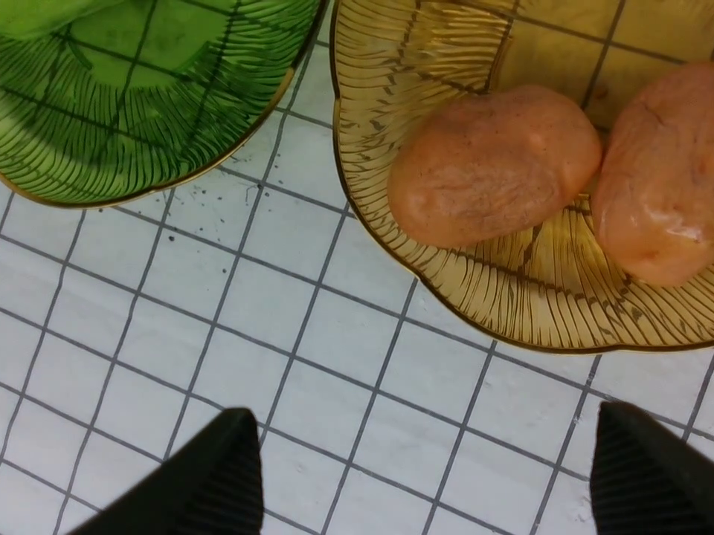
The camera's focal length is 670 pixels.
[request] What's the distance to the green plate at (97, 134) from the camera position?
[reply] Depth: 39.6 centimetres.
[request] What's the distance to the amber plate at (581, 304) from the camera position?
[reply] Depth: 31.2 centimetres.
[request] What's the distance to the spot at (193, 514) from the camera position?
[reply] Depth: 8.9 centimetres.
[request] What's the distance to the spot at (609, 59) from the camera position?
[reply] Depth: 32.5 centimetres.
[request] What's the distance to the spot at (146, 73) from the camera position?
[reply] Depth: 39.2 centimetres.
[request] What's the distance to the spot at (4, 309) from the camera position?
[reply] Depth: 41.1 centimetres.
